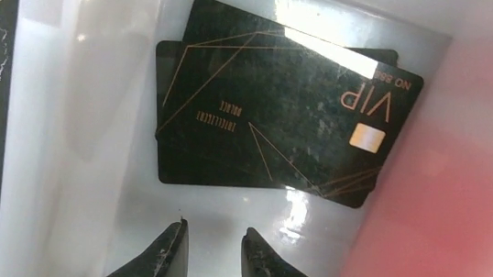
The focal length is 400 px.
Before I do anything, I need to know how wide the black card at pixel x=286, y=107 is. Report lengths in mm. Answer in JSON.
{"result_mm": 59}
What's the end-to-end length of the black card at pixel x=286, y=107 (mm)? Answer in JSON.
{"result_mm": 85}
